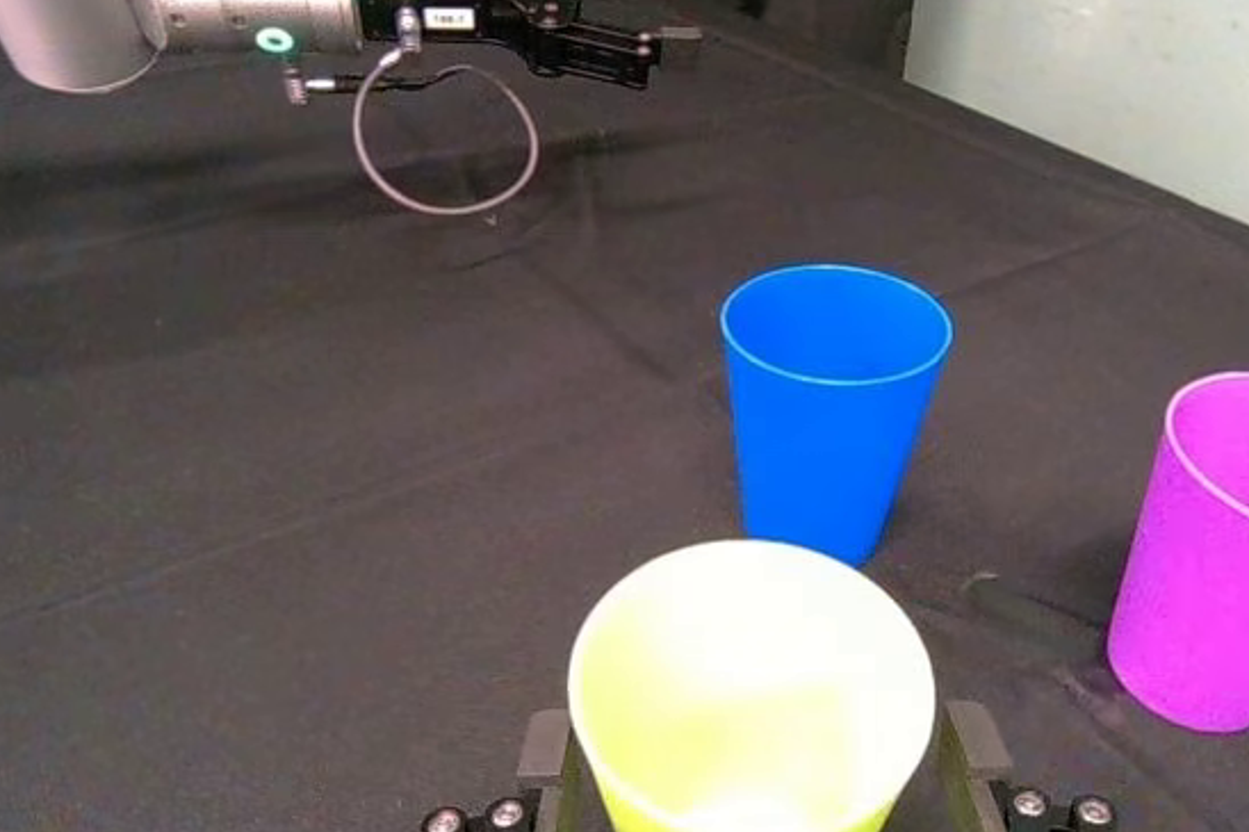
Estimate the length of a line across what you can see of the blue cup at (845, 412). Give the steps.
Actual span ≈ 5.5 cm
Edges: (727, 378), (917, 433)
Span in the image = sqrt((917 - 727)^2 + (433 - 378)^2) = 198 px
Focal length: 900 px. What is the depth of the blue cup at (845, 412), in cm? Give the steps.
Distance from the camera = focal length * actual span / span in the image = 900 * 5.5 / 198 = 25.0 cm
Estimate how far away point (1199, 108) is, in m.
0.762
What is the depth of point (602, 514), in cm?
31.0
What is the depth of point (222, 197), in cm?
50.5
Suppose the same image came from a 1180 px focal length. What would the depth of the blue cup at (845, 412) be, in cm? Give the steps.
Distance from the camera = focal length * actual span / span in the image = 1180 * 5.5 / 198 = 32.8 cm
